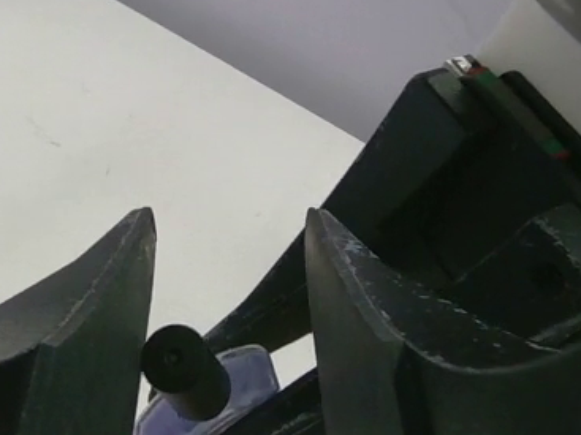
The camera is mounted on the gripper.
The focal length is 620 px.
### If the black cap at 181,366 gets towed away from the middle of the image, which side goes first, left or right?
left

### Is a left pan the correct fix for the black cap at 181,366 being off-centre?
yes

